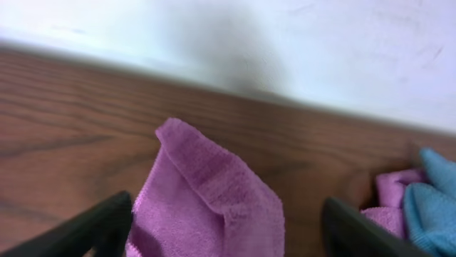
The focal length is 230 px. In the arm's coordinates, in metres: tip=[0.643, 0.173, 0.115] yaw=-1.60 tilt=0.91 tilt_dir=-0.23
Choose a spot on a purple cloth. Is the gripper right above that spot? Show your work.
Purple cloth: pixel (208, 213)
Where the gripper would land: (192, 226)
Gap right in the picture ≈ 0.012 m
Gap up in the picture ≈ 0.010 m
Picture right, in the arm's axes = (cos(yaw), sin(yaw)) = (cos(-1.60), sin(-1.60)) = (-0.029, -1.000)
Picture up, in the arm's axes = (-sin(yaw), cos(yaw)) = (1.000, -0.029)
Move = gap right × picture right + gap up × picture up = 0.012 × (-0.029, -1.000) + 0.010 × (1.000, -0.029) = (0.010, -0.012) m
New position = tip + move = (0.643, 0.173) + (0.010, -0.012) = (0.653, 0.161) m
Length of the move = √(0.010² + (-0.012)²) = 0.016 m
Lined up (within 0.02 m)? 0.016 < 0.02, so yes
